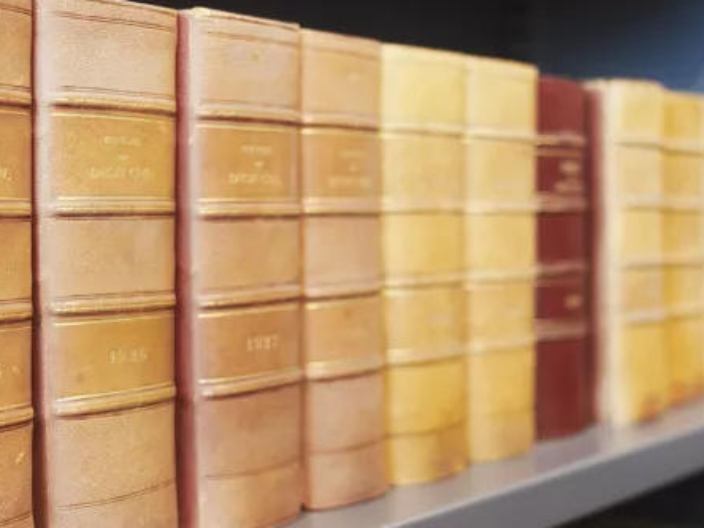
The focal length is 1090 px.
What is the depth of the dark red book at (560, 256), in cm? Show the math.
Edges: (564, 77), (564, 436)
Physical span ≈ 28.7 cm
Span in pixels = 436 - 77 = 359 px
Depth = focal length * physical span / span in pixels = 1090 * 28.7 / 359 = 87.1 cm
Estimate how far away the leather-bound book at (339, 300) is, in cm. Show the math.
Edges: (339, 35), (348, 505)
Physical span ≈ 29.0 cm
Span in pixels = sqrt((348 - 339)^2 + (505 - 35)^2) = 470 px
Depth = focal length * physical span / span in pixels = 1090 * 29.0 / 470 = 67.3 cm
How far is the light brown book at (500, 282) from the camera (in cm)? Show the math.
Edges: (500, 59), (500, 458)
Physical span ≈ 29.2 cm
Span in pixels = 458 - 59 = 399 px
Depth = focal length * physical span / span in pixels = 1090 * 29.2 / 399 = 79.8 cm
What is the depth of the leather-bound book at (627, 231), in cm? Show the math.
Edges: (625, 78), (636, 422)
Physical span ≈ 29.0 cm
Span in pixels = sqrt((636 - 625)^2 + (422 - 78)^2) = 344 px
Depth = focal length * physical span / span in pixels = 1090 * 29.0 / 344 = 91.9 cm
